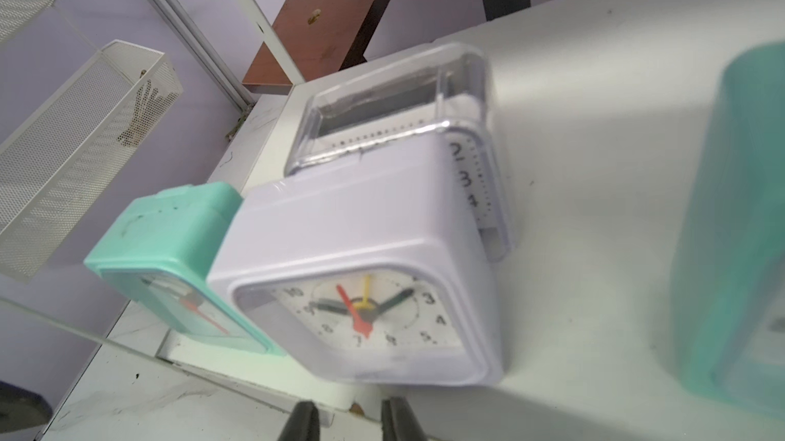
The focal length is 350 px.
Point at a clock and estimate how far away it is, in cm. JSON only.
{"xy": [350, 263], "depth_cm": 6.7}
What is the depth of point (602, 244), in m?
0.10
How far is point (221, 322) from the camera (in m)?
0.13
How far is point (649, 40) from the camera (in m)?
0.14
